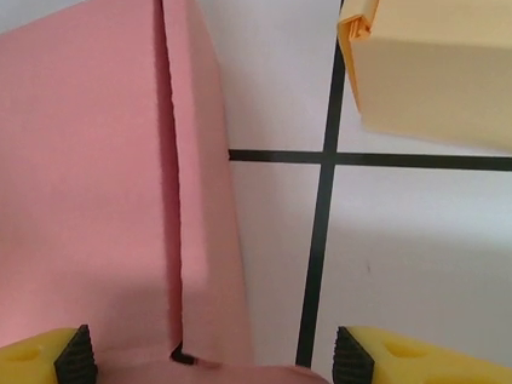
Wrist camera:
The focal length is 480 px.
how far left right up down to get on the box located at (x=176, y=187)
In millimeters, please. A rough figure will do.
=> left 8mm; up 24mm
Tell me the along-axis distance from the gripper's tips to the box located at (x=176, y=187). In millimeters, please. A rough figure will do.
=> 25mm
